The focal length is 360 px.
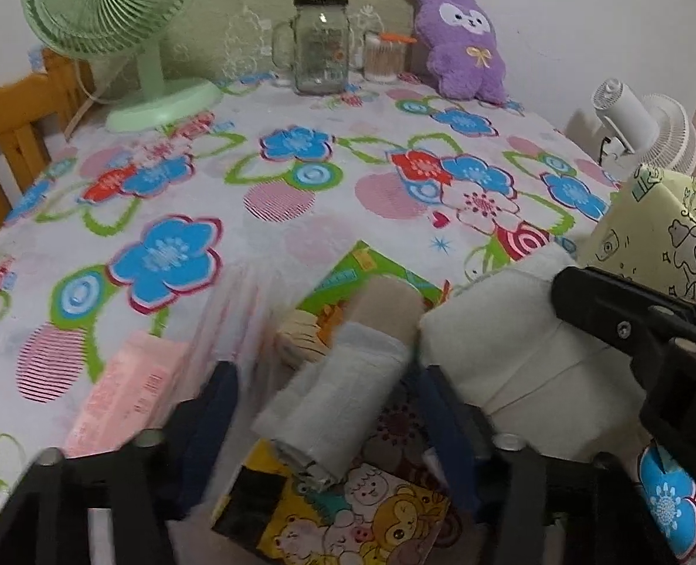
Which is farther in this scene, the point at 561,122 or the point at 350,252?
the point at 561,122

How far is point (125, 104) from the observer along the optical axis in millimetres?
388

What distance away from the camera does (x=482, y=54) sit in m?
0.431

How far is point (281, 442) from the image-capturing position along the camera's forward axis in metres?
0.104

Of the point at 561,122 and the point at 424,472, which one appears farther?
the point at 561,122

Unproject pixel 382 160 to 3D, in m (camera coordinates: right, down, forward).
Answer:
(0.032, -0.110, 0.313)

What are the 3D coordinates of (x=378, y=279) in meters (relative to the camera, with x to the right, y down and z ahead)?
(0.014, -0.001, 0.167)

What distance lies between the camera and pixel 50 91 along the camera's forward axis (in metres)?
0.373

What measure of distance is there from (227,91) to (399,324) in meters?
0.476

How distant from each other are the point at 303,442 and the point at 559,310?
0.097 m

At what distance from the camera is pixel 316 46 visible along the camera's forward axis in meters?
0.384

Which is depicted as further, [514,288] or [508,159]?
[508,159]

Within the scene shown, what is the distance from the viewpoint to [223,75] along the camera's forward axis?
0.499 metres

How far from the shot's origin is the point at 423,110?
1.372 feet

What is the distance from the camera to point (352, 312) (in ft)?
0.495

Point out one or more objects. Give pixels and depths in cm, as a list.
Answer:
- rolled grey-white cloth (333, 405): 11.4 cm
- colourful cartoon-animal packet (351, 528): 10.1 cm
- pink soft pack (128, 393): 14.2 cm

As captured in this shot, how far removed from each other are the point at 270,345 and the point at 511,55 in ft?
2.357

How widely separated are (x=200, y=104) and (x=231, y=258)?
30.5 centimetres
